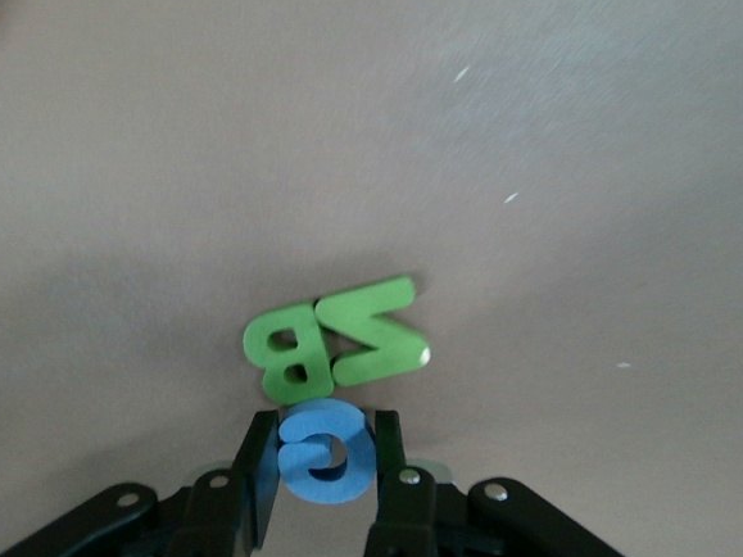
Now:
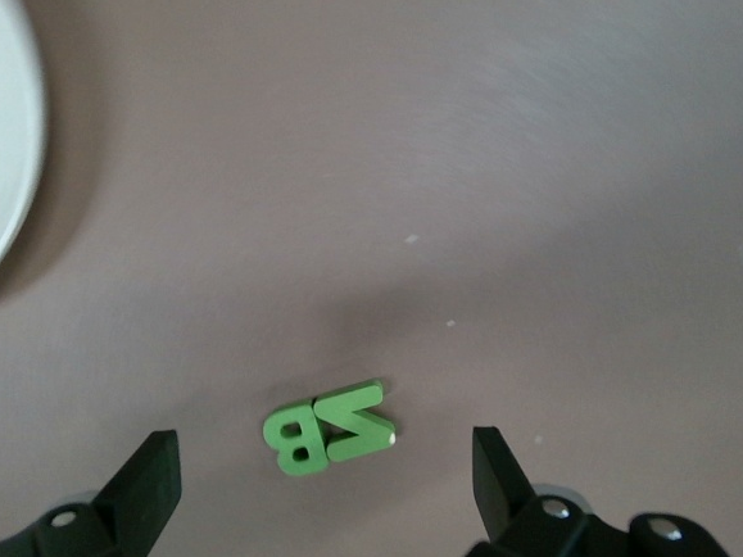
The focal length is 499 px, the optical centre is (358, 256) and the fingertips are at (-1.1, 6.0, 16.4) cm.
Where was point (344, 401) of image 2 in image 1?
[359, 301]
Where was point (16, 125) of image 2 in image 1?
out of view
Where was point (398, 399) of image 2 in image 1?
[434, 304]
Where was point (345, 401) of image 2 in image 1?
[361, 300]
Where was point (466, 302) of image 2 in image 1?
[533, 168]
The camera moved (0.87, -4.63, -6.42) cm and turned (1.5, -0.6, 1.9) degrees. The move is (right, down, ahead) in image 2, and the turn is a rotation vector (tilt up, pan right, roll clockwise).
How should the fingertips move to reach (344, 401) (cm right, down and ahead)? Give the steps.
In image 1: (359, 301)
Lens distortion: small
Corrected for the turn = (359, 301) rotated by (-1.5, 0.6, -1.9) degrees = (366, 314)
Shift in y = 314 - 401 = -87 px
Pixels from centre = 314 - 256 = 58 px
Depth = (focal length * move down - pixels from centre * move ahead) / shift = (499 * (-4.63) - 58 * (-6.42)) / (-87) = (-2310.37 - (-372.36)) / (-87) = -1938.01 / (-87) = 22.3 cm
Right of the camera = (x - centre x) * depth / focal length = (344 - 358) * 22.3 / 499 = -0.6 cm
Down from the camera = (y - centre y) * depth / focal length = (401 - 256) * 22.3 / 499 = 6.5 cm
Offset = (right, down, depth) - fingertips = (-0.6, 6.5, 22.3) - (-1.1, 6.0, 16.4) = (0.5, 0.5, 5.9) cm
Between the fingers? no
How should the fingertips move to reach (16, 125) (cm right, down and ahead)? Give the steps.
In image 1: out of view, so can't triangulate
Estimated depth: about 20.7 cm
Right of the camera: about -14.4 cm
Down from the camera: about -5.5 cm
Offset = (right, down, depth) - fingertips = (-14.4, -5.5, 20.7) - (-1.1, 6.0, 16.4) = (-13.3, -11.5, 4.3) cm
Between the fingers? no
